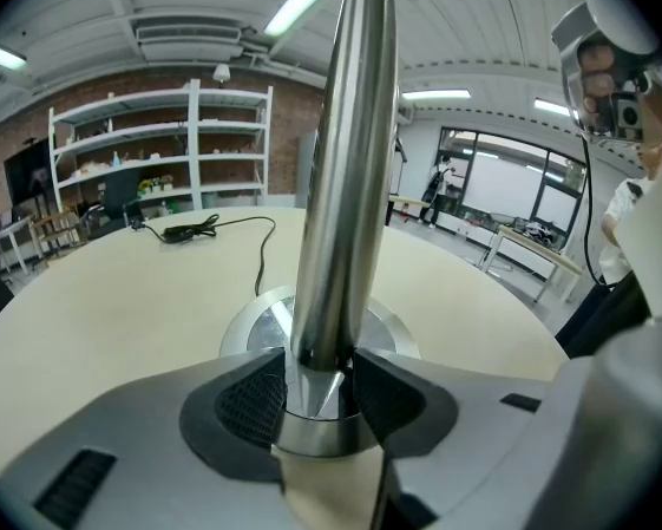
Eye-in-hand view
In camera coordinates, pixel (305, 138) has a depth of 2.69 metres.
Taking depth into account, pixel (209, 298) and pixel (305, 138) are 3.39 metres apart.
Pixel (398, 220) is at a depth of 4.24 metres.
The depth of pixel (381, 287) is 0.24 metres.
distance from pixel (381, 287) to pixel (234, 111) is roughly 3.35 metres
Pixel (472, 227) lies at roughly 3.49 metres from the camera.
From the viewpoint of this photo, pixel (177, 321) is 0.14 metres away.
